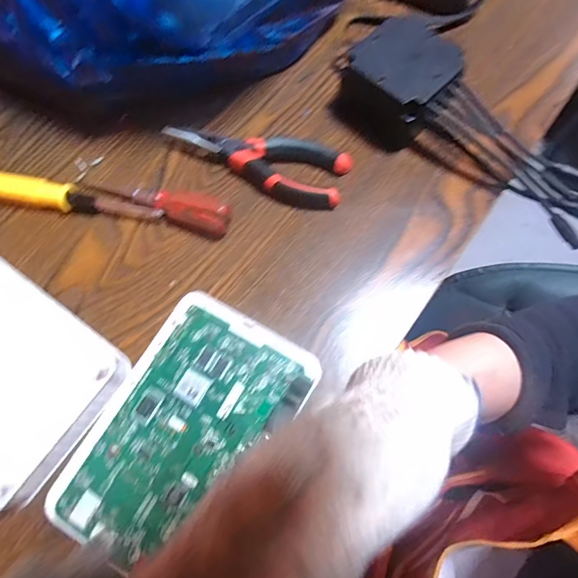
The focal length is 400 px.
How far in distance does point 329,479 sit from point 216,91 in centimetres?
38.4

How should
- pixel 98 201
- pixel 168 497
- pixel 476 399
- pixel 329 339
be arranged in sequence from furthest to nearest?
pixel 98 201, pixel 329 339, pixel 168 497, pixel 476 399

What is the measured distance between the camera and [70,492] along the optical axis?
25.7 cm

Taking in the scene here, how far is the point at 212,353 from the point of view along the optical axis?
0.943 feet

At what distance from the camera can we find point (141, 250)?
1.073 ft

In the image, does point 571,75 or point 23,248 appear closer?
point 23,248

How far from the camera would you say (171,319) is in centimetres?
30.2

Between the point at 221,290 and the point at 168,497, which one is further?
the point at 221,290

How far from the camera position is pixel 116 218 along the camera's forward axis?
33.8 centimetres

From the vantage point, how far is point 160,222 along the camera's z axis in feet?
1.100

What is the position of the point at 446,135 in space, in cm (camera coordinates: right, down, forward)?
(12.9, -12.5, 33.4)

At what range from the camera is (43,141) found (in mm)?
358

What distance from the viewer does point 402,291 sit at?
0.313 m

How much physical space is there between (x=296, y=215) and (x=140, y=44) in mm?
173

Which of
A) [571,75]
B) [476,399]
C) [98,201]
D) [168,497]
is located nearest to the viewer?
[476,399]

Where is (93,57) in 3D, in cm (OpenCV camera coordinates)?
(-14.9, -17.5, 30.9)

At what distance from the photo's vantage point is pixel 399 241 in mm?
327

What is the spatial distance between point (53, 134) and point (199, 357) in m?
0.250

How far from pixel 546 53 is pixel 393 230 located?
246 millimetres

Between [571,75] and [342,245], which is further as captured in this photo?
[571,75]

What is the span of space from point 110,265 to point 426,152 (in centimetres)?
28.5

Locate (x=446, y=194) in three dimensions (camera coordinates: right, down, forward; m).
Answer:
(0.131, -0.079, 0.339)

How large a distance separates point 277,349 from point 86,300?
0.154 m
